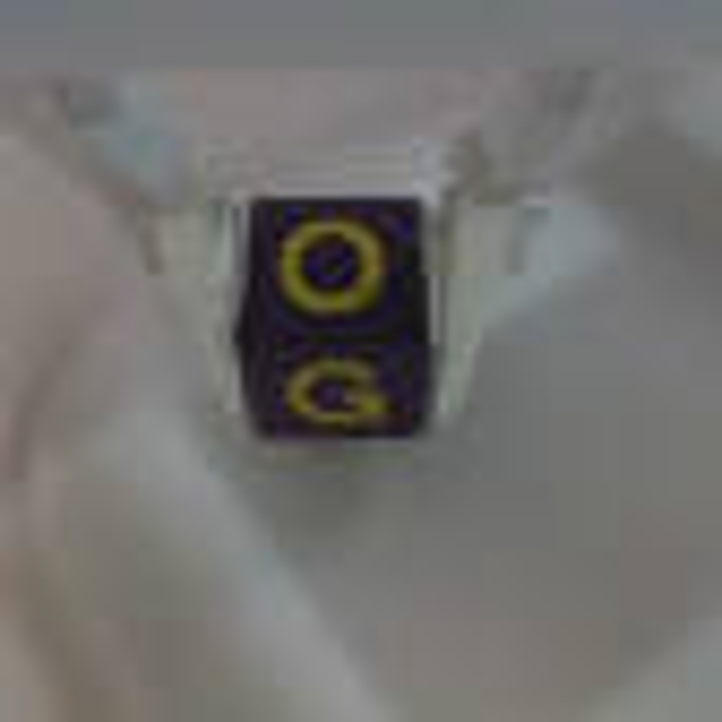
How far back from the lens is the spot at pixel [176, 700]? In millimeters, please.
about 172 millimetres
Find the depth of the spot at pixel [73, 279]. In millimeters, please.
about 233 millimetres
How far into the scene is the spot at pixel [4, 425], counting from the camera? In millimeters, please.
about 209 millimetres
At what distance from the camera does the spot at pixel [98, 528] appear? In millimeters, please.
about 193 millimetres
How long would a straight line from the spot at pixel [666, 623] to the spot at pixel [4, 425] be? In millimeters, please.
about 149 millimetres
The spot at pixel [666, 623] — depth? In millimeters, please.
about 175 millimetres
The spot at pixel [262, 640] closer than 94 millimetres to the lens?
no
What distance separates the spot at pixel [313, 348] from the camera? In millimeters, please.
about 165 millimetres
